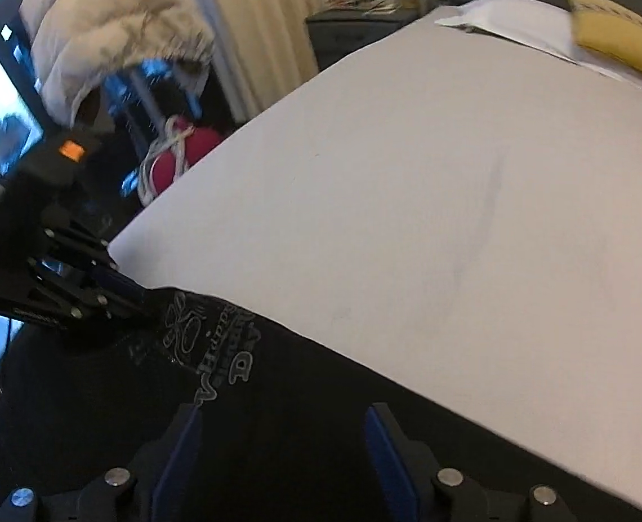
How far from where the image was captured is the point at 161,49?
0.72m

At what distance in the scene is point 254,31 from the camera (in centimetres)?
114.6

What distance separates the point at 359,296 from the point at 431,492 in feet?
0.59

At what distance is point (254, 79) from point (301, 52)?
293 millimetres

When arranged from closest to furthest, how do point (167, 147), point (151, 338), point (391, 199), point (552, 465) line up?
point (552, 465), point (151, 338), point (391, 199), point (167, 147)

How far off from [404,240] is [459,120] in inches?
9.25

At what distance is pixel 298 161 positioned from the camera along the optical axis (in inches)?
14.73

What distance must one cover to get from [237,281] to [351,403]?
0.14 meters

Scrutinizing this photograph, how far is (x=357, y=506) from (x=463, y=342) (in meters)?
0.12

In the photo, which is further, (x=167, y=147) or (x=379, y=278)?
(x=167, y=147)

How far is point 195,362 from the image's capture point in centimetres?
20.9

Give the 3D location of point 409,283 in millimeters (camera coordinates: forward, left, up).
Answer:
(246, -65, -15)

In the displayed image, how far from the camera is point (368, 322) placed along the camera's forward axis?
0.23m

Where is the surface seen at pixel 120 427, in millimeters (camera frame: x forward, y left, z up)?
(185, 136, -110)

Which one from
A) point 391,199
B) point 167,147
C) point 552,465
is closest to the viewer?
point 552,465

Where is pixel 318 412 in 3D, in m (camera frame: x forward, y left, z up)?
(0.177, 0.000, -0.083)

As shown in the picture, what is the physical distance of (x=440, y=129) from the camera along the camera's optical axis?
0.38m

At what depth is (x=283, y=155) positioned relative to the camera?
1.276ft

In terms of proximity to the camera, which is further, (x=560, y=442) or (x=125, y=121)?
(x=125, y=121)

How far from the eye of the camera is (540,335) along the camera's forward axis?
0.20m

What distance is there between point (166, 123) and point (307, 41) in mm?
822

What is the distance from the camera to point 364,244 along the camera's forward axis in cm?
27.7

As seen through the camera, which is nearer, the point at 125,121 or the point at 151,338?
the point at 151,338
